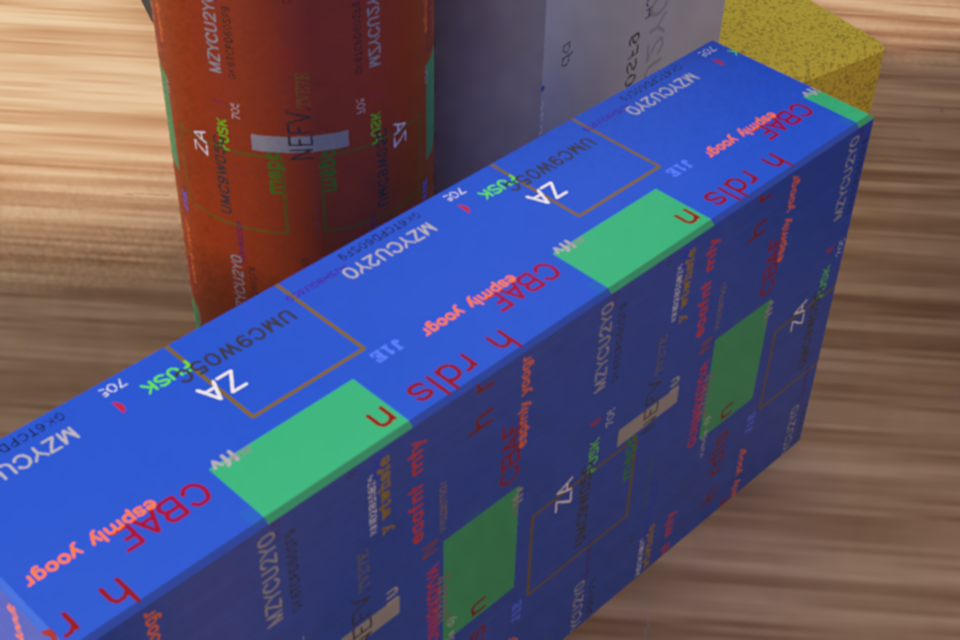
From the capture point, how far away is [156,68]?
0.435m

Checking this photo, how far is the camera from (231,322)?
22.1cm

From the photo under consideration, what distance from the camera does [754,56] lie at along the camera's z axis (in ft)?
1.261

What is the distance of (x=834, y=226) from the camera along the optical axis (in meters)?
0.280

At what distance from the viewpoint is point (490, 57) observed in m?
0.295

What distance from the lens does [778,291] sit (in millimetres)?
275

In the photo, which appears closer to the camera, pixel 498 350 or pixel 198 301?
pixel 498 350

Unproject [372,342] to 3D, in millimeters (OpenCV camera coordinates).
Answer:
(-16, 3, 218)

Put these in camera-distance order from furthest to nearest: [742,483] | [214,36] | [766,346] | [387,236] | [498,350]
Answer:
[742,483] → [766,346] → [214,36] → [387,236] → [498,350]

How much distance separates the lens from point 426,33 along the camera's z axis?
0.276m

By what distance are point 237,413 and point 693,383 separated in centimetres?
9.5

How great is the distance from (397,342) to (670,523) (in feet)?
0.317

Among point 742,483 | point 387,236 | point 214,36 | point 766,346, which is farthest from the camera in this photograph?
point 742,483

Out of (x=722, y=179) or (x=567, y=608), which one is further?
(x=567, y=608)

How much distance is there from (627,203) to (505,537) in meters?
0.059

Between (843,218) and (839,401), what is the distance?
66mm

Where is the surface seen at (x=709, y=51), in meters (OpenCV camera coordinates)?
(0.044, -0.052, 0.284)

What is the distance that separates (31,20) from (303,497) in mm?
307

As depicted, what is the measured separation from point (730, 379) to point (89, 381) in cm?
14.6

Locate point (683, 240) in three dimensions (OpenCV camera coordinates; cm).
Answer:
(3.3, -1.3, 23.9)

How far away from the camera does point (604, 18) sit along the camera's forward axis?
30.0cm

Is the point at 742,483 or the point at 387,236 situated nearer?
the point at 387,236

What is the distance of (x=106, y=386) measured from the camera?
8.26 inches
